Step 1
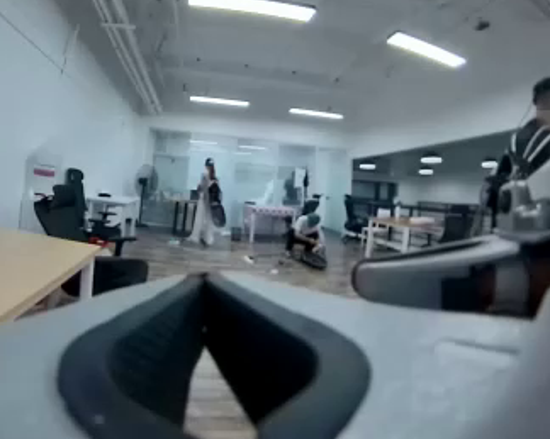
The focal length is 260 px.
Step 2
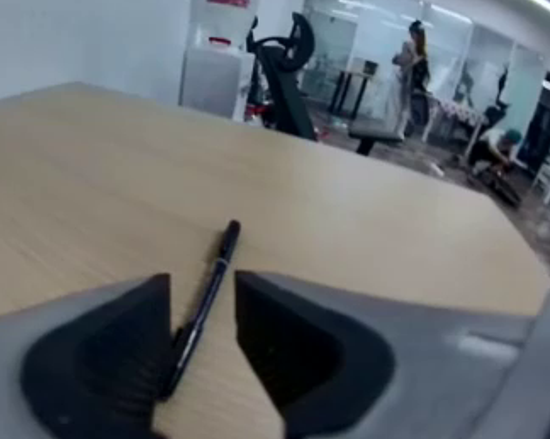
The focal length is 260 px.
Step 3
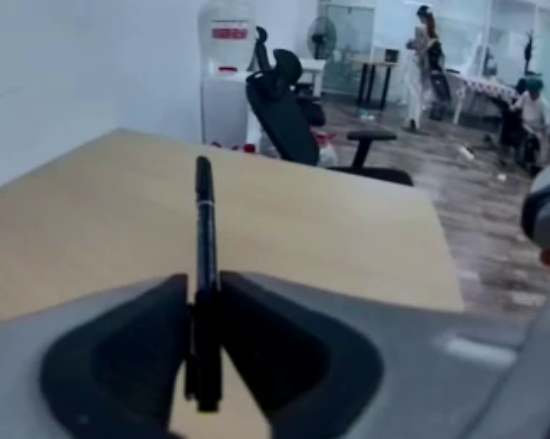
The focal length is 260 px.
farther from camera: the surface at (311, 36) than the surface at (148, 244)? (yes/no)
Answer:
Yes
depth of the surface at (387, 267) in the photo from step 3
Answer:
That's 46 centimeters.
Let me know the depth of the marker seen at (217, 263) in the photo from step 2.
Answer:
19 centimeters, roughly.
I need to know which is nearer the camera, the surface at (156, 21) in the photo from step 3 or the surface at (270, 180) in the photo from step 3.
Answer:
I'd say the surface at (270, 180) in the photo from step 3.
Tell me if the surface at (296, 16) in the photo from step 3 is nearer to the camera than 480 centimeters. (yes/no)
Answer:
Yes
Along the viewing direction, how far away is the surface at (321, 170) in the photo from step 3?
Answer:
Estimated at 69 centimeters.
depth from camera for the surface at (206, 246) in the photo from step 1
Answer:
Maybe 444 centimeters.
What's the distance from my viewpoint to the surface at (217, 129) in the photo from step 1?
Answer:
It's roughly 497 centimeters from the lens.
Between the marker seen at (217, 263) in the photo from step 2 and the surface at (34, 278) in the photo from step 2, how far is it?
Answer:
Best guess: 13 centimeters.
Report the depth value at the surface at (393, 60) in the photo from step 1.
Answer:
Close to 418 centimeters.
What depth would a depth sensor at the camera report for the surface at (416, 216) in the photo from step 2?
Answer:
The surface at (416, 216) in the photo from step 2 sits about 37 centimeters away.
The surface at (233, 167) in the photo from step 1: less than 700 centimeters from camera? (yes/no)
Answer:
Yes
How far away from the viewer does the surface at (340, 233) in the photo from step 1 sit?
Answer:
The depth is 636 centimeters.
